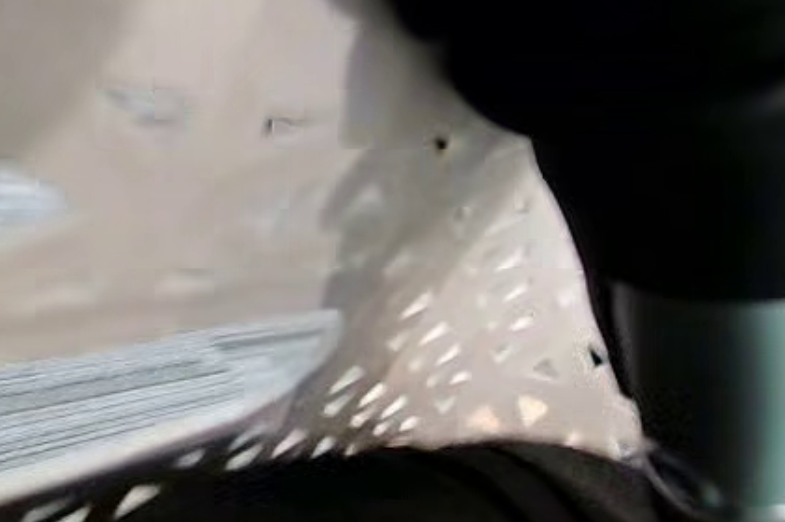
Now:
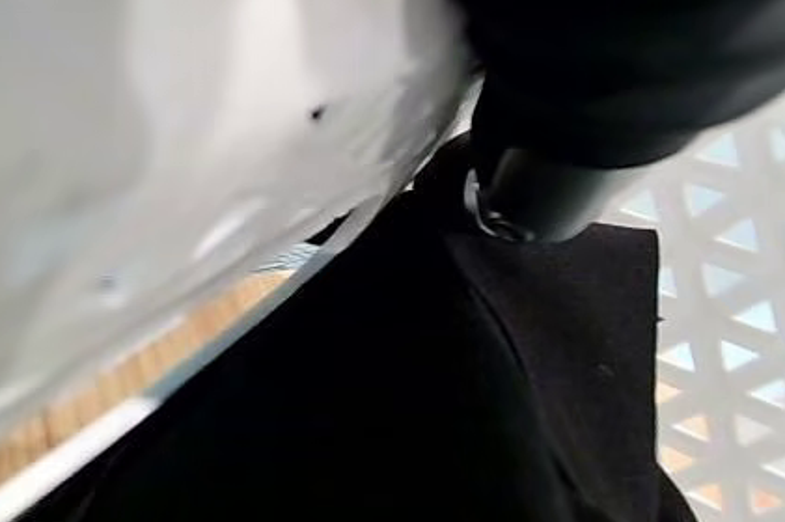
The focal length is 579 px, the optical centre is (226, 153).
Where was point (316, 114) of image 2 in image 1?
moved
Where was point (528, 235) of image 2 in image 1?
on the gripper
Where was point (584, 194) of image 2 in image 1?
on the gripper
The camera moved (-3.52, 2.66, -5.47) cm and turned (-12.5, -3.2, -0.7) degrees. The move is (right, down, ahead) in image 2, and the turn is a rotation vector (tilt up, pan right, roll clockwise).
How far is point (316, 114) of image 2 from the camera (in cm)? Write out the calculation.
Match in image 1: it moved, so can't triangulate
Depth by eye ≈ 7.0 cm
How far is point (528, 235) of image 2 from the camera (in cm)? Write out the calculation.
Match in image 1: it moves with the camera, so can't triangulate
Depth by eye ≈ 9.4 cm
